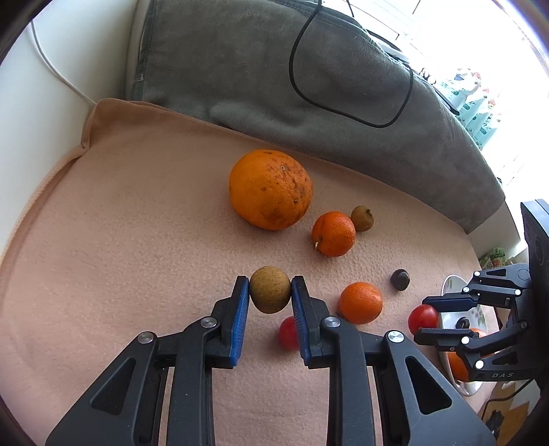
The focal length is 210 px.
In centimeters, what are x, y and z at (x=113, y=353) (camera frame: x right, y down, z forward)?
(-9.6, 7.6, 8.4)

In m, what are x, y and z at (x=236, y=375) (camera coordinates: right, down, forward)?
(-0.021, 0.092, 0.107)

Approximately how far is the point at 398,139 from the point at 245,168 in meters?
0.214

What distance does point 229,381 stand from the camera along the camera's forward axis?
0.337ft

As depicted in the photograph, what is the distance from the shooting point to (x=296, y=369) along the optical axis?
121mm

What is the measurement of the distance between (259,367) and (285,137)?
0.784 ft

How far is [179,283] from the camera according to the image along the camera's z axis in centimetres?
13.1

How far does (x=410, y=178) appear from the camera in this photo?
0.280 meters

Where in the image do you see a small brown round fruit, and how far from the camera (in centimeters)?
(269, 289), 11.1 centimeters

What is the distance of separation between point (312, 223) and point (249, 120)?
14.5 cm

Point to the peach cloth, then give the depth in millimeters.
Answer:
(137, 223), 143 millimeters

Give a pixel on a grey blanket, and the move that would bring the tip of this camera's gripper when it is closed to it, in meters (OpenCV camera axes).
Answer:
(275, 69), offset (0.005, -0.209, 0.053)

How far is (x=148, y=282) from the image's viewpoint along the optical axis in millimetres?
123

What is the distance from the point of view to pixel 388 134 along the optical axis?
0.739 ft

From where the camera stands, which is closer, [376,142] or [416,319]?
[416,319]

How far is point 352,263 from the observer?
0.653ft

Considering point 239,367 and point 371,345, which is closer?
point 371,345

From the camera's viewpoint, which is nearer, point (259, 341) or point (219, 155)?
point (259, 341)

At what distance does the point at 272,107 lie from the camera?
0.225m

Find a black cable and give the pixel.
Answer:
(338, 112)

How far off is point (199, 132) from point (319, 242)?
0.615 ft
